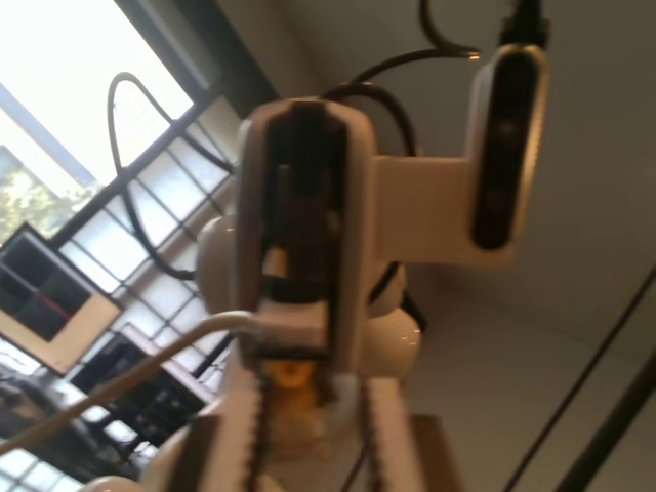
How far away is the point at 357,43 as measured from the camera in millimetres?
2616

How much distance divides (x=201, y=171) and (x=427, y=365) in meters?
1.71

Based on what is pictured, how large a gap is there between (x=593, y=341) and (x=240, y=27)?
2324 mm

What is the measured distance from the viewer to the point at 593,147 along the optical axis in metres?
2.28

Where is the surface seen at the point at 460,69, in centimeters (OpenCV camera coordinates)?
(49.7, -68.7, 237.8)

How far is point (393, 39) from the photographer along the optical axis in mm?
2431

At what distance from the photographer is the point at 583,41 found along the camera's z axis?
1.98 m

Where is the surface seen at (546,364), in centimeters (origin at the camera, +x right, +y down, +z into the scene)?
(112.9, 59.0, 326.5)

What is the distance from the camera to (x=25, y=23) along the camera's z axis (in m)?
2.62

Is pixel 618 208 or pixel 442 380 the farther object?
pixel 442 380

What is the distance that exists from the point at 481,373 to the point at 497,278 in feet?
1.74

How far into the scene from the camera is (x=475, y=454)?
3054 mm

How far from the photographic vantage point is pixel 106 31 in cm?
279.1

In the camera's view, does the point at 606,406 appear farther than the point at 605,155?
Yes

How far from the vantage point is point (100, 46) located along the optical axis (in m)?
2.80

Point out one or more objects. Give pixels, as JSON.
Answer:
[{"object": "yellowish blob", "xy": [293, 374]}]

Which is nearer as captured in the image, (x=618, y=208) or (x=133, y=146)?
(x=618, y=208)

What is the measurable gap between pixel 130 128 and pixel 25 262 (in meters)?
0.91
